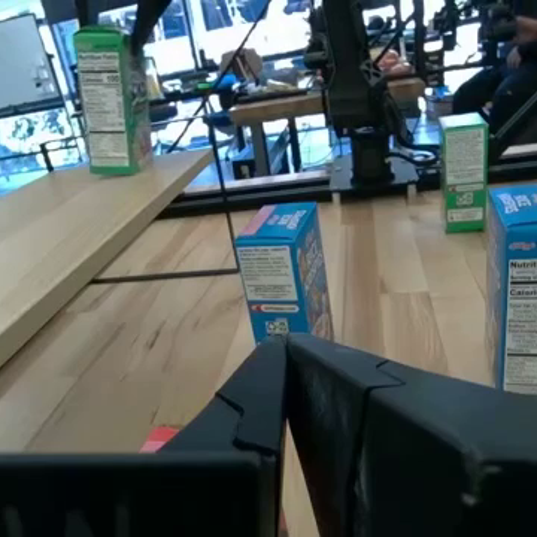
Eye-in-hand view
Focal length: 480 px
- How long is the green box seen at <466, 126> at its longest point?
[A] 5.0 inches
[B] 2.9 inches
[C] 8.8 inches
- A
